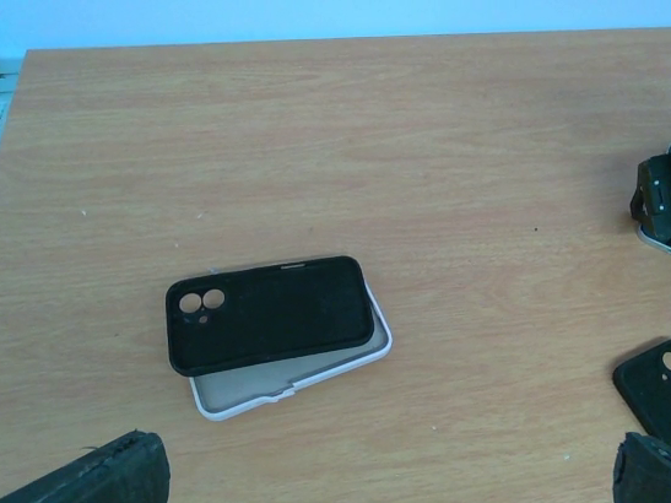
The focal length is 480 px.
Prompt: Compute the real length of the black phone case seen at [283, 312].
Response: approx. 151 mm

